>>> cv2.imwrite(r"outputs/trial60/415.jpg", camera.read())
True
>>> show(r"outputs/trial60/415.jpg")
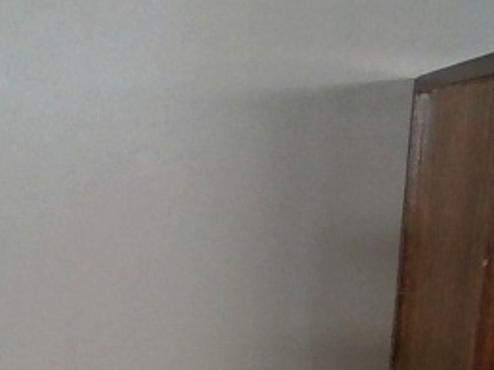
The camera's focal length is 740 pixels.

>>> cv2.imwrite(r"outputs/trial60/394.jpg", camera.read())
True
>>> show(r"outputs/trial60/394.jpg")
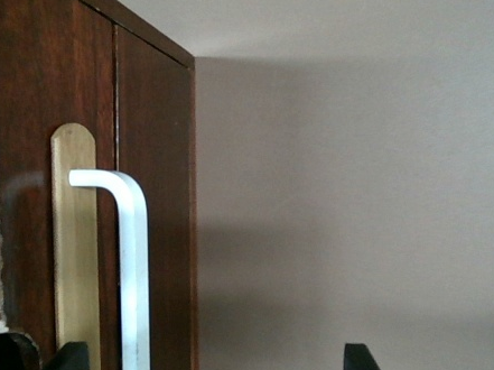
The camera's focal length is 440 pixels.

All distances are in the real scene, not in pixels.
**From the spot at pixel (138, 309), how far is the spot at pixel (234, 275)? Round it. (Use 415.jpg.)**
About 9 centimeters.

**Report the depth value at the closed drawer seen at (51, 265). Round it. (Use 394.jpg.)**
About 18 centimeters.

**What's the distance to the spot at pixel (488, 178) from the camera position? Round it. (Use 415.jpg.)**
About 42 centimeters.

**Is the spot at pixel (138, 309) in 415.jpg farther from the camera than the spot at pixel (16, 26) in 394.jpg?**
Yes.

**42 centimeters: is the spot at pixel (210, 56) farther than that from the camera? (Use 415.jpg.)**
Yes.

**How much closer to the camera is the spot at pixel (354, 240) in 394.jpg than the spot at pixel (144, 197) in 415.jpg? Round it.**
31 centimeters.

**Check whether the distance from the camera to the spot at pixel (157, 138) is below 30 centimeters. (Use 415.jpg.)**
No.

